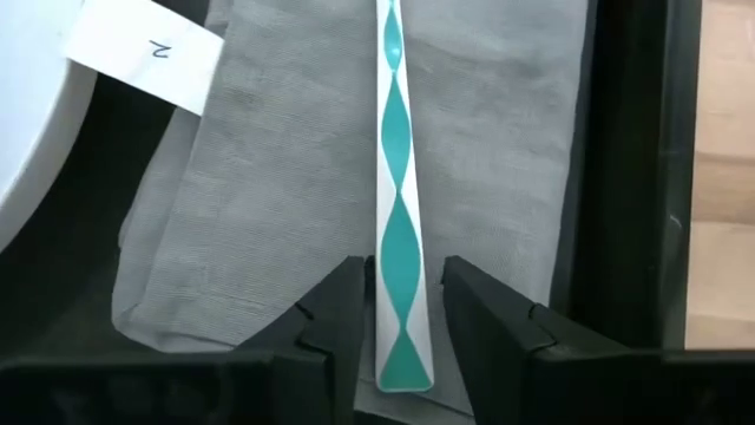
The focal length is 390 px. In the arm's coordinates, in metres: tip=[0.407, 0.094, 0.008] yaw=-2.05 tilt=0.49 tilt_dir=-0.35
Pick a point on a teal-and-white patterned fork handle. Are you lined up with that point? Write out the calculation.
Teal-and-white patterned fork handle: pixel (399, 224)
Spot straight below the gripper: (412, 275)
Offset right in the picture ≈ -0.004 m
Offset up in the picture ≈ 0.014 m
Picture right, in the arm's axes = (cos(yaw), sin(yaw)) = (cos(-2.05), sin(-2.05)) = (-0.461, -0.887)
Picture up, in the arm's axes = (-sin(yaw), cos(yaw)) = (0.887, -0.461)
Move = offset right * picture right + offset up * picture up = -0.004 * (-0.461, -0.887) + 0.014 * (0.887, -0.461) = (0.014, -0.003) m
New position = tip + move = (0.407, 0.094) + (0.014, -0.003) = (0.421, 0.091) m
Distance to move = sqrt(0.014^2 + (-0.003)^2) = 0.014 m
Lined up (within 0.02 m)? 0.014 < 0.02, so yes
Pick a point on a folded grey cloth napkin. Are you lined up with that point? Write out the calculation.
Folded grey cloth napkin: pixel (271, 176)
Spot straight below the gripper: (412, 275)
Offset right in the picture ≈ -0.042 m
Offset up in the picture ≈ 0.029 m
Picture right, in the arm's axes = (cos(yaw), sin(yaw)) = (cos(-2.05), sin(-2.05)) = (-0.461, -0.887)
Picture up, in the arm's axes = (-sin(yaw), cos(yaw)) = (0.887, -0.461)
Move = offset right * picture right + offset up * picture up = -0.042 * (-0.461, -0.887) + 0.029 * (0.887, -0.461) = (0.045, 0.024) m
New position = tip + move = (0.407, 0.094) + (0.045, 0.024) = (0.452, 0.118) m
Distance to move = sqrt(0.045^2 + 0.024^2) = 0.051 m
Lined up (within 0.02 m)? 0.051 >= 0.02, so no
